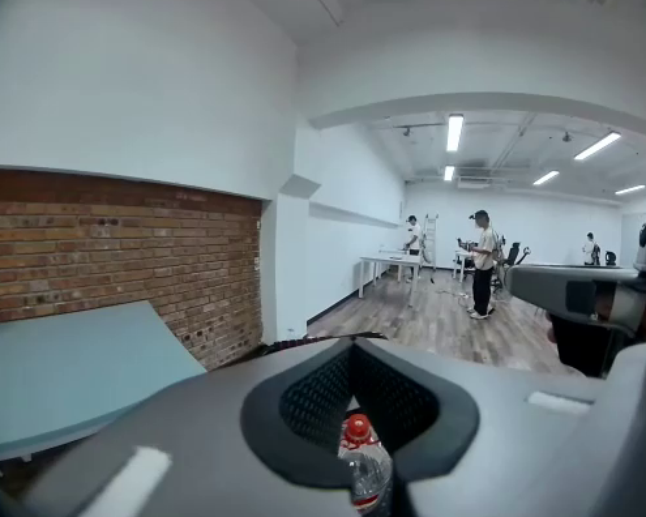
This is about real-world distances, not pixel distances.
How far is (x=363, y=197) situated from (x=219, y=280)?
2596 millimetres

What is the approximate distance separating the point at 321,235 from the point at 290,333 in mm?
1235

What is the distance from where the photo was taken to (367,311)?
2.805m

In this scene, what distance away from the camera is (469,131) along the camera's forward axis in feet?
9.016

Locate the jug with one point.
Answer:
(364, 470)

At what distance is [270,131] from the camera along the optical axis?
1.360m

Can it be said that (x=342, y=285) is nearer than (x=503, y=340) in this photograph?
No

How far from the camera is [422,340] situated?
1952mm

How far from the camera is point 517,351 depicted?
138.8 cm

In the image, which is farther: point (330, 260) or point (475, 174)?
point (475, 174)

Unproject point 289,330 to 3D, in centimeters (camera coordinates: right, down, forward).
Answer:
(-29.8, 62.3, 166.1)

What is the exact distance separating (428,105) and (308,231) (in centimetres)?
167.6

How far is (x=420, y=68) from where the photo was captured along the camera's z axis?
874mm

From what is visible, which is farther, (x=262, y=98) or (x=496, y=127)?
(x=496, y=127)

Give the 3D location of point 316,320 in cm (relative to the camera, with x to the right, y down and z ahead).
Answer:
(-9.2, 79.9, 249.8)

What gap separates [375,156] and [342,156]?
4.696 ft

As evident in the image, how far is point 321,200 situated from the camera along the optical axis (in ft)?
7.143

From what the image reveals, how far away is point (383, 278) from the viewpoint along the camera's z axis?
15.601ft
